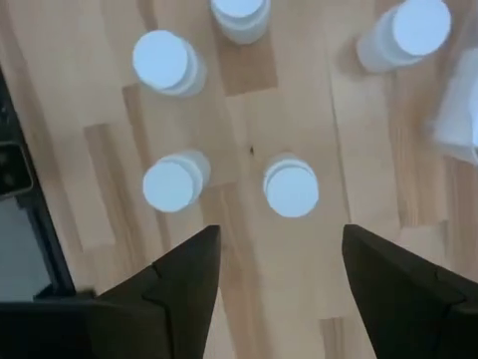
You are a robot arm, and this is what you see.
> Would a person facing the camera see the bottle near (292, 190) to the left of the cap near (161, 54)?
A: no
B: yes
B
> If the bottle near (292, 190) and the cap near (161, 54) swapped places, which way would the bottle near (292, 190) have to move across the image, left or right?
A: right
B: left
B
